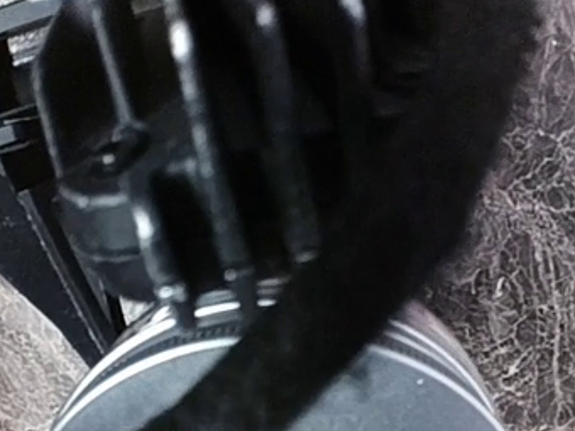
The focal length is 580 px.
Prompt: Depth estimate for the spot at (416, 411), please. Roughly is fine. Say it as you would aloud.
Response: Seventy-five millimetres

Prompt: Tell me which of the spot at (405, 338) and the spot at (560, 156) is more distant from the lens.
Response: The spot at (560, 156)

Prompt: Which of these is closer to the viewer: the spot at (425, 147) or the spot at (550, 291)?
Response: The spot at (425, 147)

